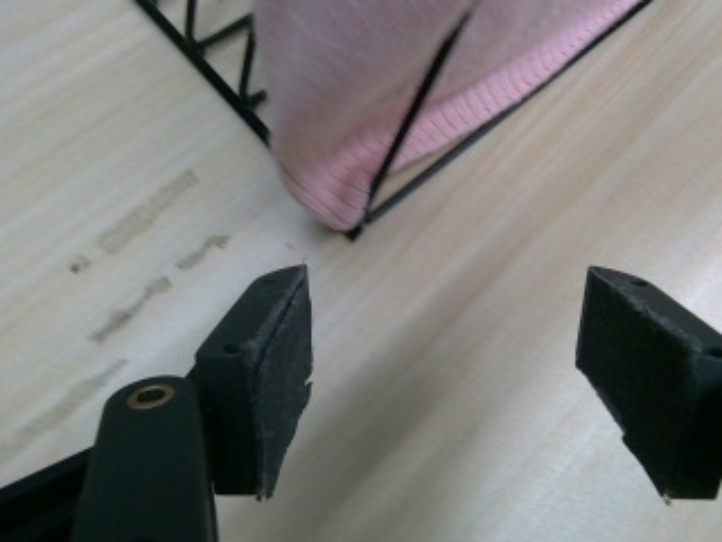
the spot at pixel (x=605, y=290) distance to camera: 3.5 inches.
distance from camera to the spot at pixel (x=414, y=301): 6.4 inches.
z offset the tabletop @ (x=129, y=226) from the spot at pixel (x=714, y=421): 4.2 inches.
